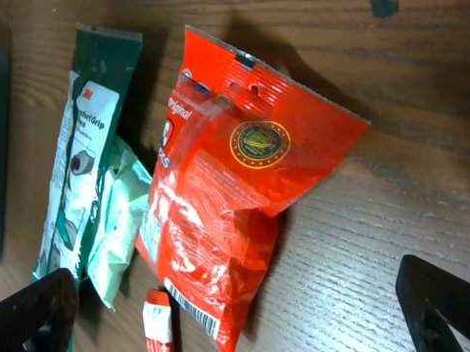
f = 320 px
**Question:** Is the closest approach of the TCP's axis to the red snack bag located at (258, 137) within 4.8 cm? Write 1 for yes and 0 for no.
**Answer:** 1

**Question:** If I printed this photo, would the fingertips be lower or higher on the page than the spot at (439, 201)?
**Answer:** Lower

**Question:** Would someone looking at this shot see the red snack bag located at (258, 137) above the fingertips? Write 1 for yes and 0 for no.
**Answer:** 1

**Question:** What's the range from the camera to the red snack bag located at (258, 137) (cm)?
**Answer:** Roughly 15.1 cm

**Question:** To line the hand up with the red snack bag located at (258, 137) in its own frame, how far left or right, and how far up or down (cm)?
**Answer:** Right 1.4 cm / up 2.5 cm

